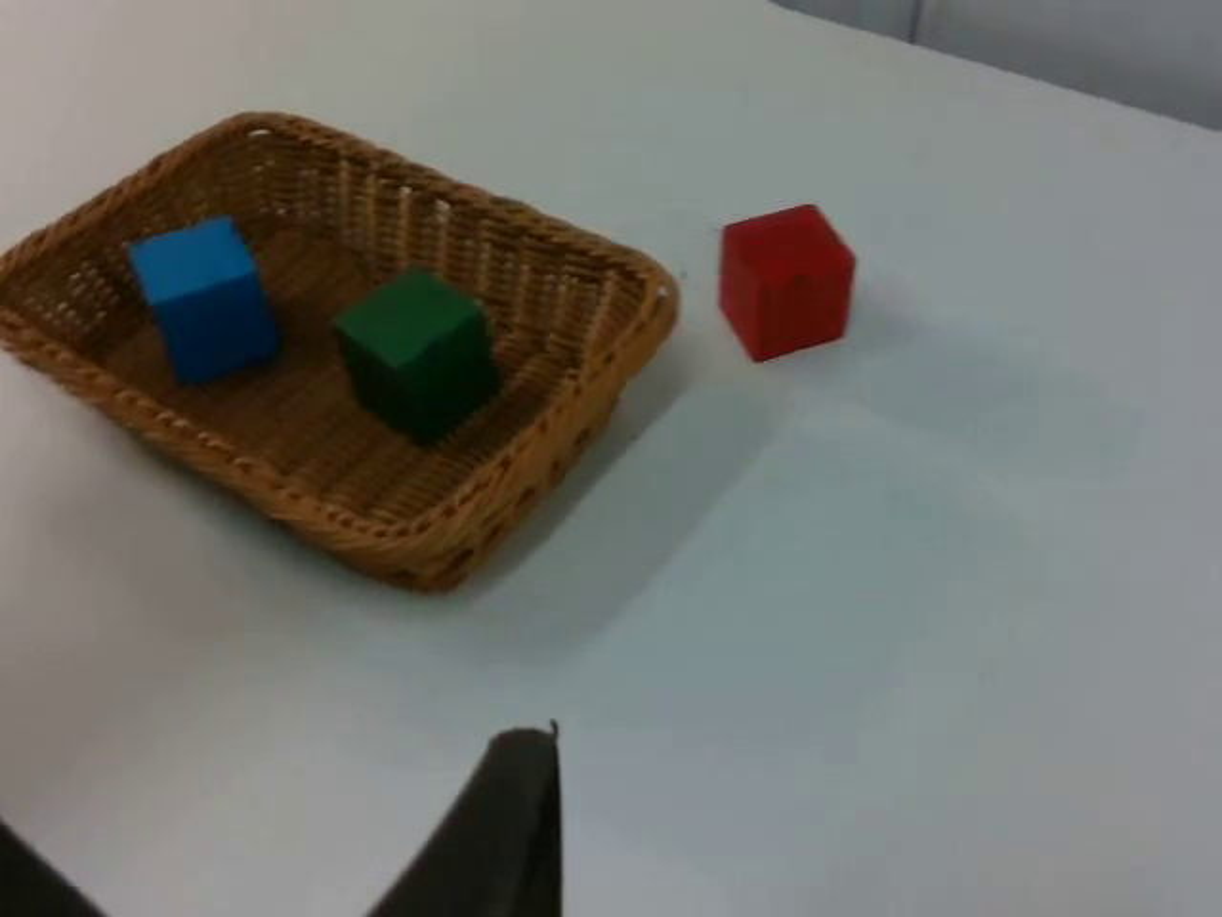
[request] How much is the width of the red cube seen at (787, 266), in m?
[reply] Roughly 0.070 metres
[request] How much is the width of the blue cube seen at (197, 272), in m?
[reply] Roughly 0.048 metres
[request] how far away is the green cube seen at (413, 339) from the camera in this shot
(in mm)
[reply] Roughly 497 millimetres
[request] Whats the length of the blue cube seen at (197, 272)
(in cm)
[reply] Roughly 6.8 centimetres
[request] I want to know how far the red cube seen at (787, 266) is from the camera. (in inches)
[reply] Roughly 21.1 inches
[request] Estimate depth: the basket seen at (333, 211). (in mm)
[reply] Roughly 616 millimetres
